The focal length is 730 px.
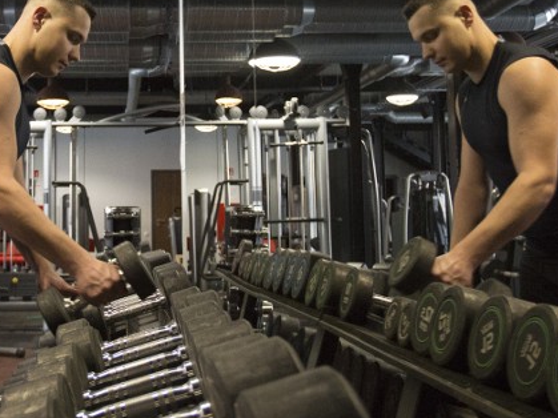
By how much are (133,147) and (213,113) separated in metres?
1.53

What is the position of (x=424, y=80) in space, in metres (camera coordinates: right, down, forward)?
(1.93, -1.73, 10.15)

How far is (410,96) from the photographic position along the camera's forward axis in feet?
28.8

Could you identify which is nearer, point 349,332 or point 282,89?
point 349,332

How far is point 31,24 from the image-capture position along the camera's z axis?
1.68m

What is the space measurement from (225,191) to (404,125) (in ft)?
29.1

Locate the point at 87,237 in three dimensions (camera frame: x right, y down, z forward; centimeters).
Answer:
(-167, 25, 624)

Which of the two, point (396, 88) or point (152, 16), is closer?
point (152, 16)

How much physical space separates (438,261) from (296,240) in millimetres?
4890

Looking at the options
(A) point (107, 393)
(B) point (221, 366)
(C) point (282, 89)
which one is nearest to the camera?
(B) point (221, 366)

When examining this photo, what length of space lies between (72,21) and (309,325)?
1.13m

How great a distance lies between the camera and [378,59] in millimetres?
7770

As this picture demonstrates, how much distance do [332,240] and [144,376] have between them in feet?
20.4

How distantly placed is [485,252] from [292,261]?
914 mm

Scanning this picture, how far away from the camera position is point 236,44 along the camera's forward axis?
745 cm

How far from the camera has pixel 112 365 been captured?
53.1 inches

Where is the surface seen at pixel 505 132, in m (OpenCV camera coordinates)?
(0.52, -0.18, 1.76)

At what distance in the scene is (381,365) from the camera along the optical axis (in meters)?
2.04

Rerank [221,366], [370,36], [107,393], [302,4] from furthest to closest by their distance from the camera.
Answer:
1. [370,36]
2. [302,4]
3. [107,393]
4. [221,366]

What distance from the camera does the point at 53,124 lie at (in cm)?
647

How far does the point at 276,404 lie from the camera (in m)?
0.49

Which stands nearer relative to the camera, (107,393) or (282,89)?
(107,393)

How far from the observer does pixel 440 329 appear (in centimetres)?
142
